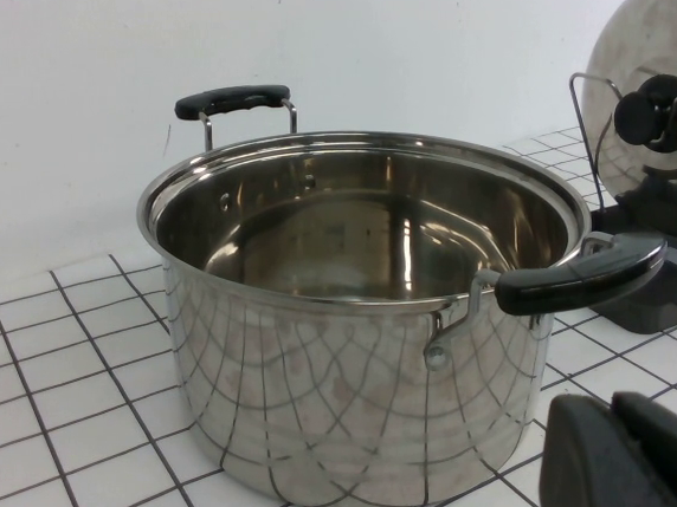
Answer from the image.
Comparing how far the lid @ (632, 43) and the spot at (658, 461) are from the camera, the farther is the lid @ (632, 43).
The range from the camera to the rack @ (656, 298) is 0.531 m.
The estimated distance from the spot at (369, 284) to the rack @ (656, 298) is 0.216 m.
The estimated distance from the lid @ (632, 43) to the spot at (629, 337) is 0.210 m.
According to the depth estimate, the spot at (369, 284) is 0.481 m from the camera.
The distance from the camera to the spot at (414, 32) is 0.706 m.
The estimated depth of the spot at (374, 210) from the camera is 0.478 m.
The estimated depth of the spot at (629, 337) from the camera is 0.511 m.
